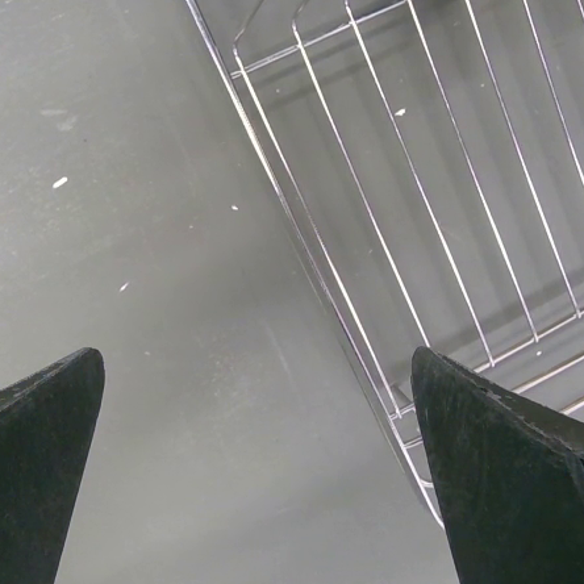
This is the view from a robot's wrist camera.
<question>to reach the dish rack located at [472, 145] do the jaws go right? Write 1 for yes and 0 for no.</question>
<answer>1</answer>
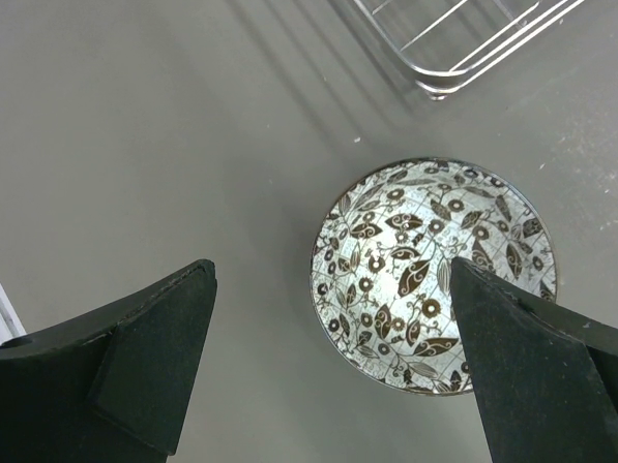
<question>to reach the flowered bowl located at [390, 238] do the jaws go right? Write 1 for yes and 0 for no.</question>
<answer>1</answer>
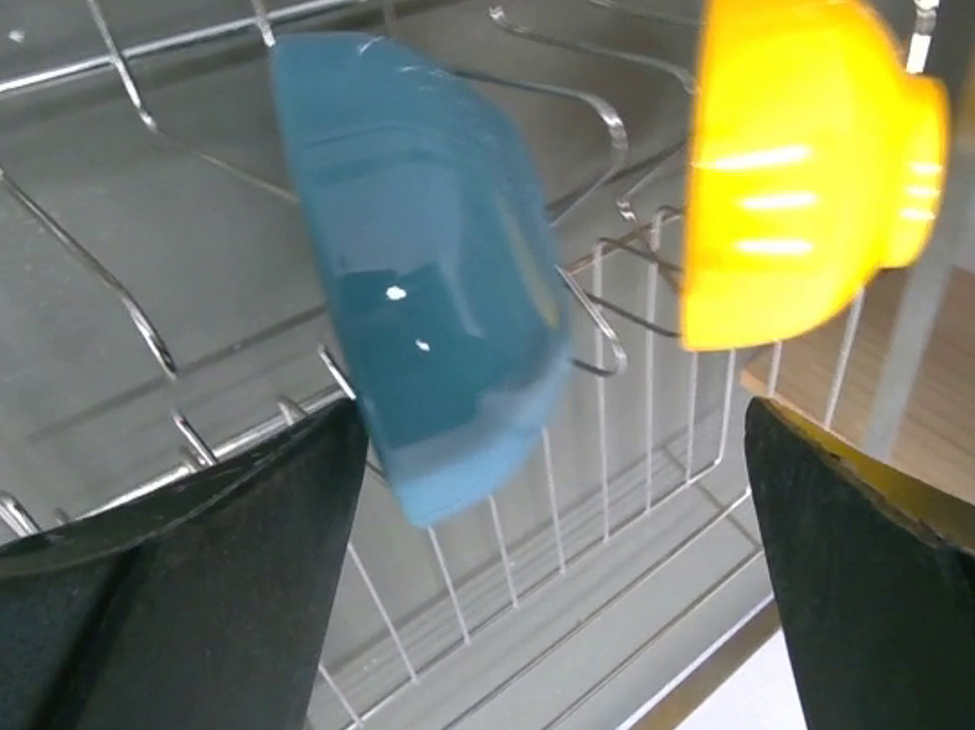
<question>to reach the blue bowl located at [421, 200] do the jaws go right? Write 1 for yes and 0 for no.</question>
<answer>0</answer>
